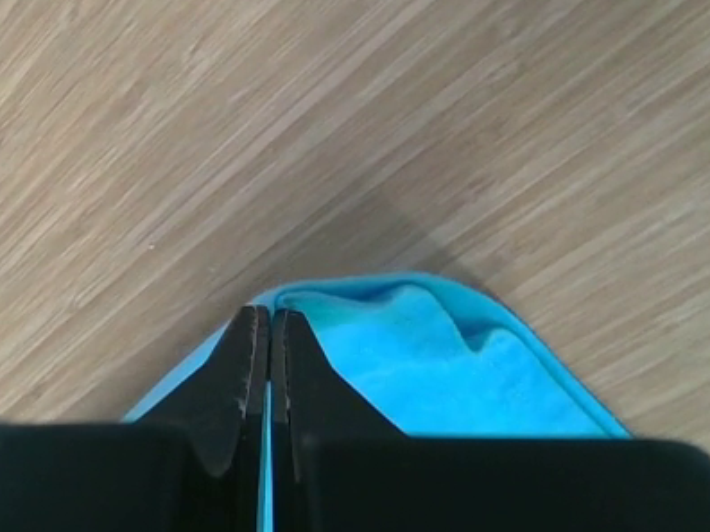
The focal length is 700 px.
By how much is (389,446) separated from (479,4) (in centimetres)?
19.7

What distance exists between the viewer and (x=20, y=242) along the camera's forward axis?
278 millimetres

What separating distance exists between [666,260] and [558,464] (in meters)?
0.191

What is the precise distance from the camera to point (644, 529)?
3.4 centimetres

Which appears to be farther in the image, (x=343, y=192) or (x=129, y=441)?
(x=343, y=192)

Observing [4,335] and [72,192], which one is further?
[4,335]

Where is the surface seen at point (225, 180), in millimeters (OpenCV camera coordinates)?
(-46, -31, 245)

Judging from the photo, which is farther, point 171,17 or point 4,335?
point 4,335

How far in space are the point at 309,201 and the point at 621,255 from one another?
98 mm

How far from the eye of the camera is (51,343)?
0.284 m

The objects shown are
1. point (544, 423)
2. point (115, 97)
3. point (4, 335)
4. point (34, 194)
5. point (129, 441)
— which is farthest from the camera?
point (4, 335)

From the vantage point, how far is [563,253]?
0.217 metres

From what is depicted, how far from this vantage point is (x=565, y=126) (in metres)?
0.209

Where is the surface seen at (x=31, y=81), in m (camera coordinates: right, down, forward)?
(-0.127, -0.072, 0.261)

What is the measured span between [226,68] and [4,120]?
0.103 m

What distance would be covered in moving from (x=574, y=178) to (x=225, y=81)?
0.387 feet

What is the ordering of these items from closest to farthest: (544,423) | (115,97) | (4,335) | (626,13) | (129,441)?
(129,441)
(626,13)
(544,423)
(115,97)
(4,335)

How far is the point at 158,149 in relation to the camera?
25.0cm

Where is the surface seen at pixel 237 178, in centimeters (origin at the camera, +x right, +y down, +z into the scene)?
(-4.1, -3.1, 24.3)

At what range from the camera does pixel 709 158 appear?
7.88 inches

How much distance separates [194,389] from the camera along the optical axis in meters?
0.095

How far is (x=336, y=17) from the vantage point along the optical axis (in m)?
0.222

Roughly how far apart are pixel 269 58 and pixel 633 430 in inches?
6.44
